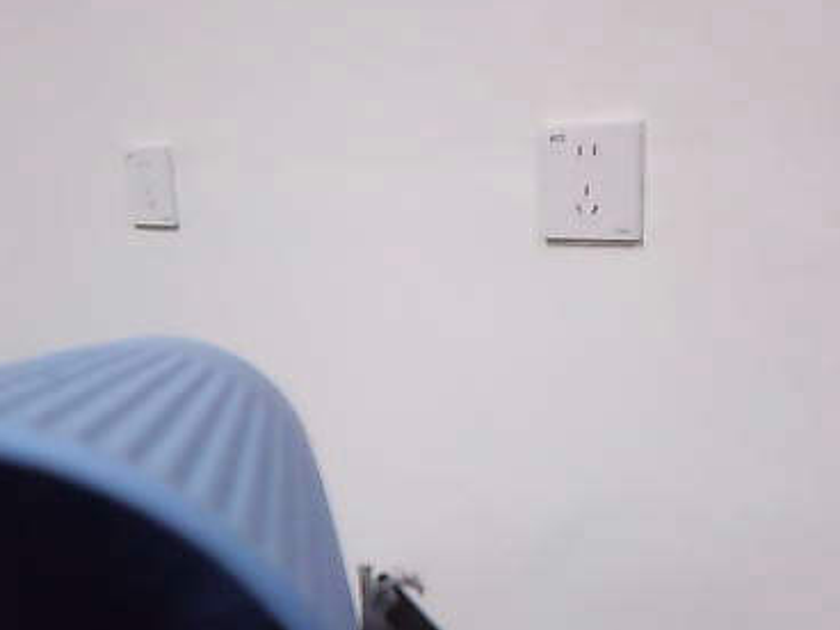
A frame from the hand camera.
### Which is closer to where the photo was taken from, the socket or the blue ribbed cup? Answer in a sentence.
Between the socket and the blue ribbed cup, the one that comes first in depth is the blue ribbed cup.

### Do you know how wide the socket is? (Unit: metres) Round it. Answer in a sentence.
The span of the socket from edge to edge is 0.08 metres.

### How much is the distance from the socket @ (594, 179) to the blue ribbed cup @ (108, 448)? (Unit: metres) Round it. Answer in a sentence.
The Euclidean distance from the socket to the blue ribbed cup measures 0.70 metres.

